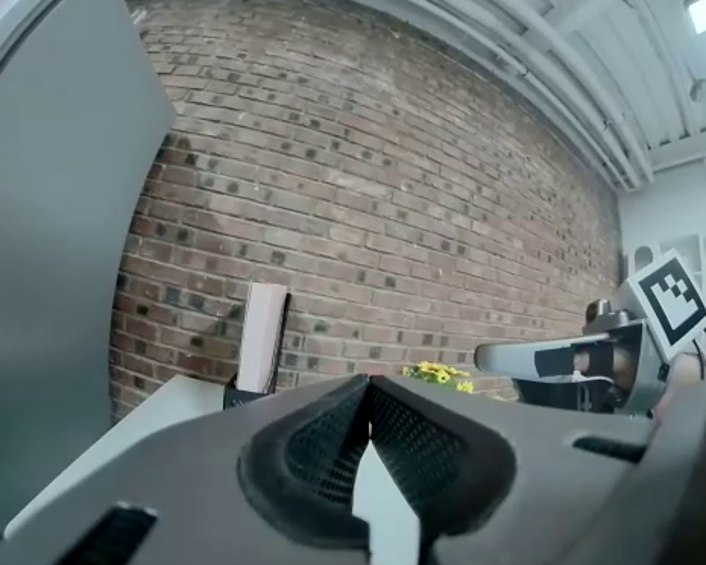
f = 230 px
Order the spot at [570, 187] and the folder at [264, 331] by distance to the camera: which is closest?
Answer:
folder at [264, 331]
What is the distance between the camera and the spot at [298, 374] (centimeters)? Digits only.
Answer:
67.0
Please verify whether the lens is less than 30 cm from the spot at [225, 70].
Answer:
No.
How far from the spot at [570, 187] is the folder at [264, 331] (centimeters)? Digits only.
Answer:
192.9
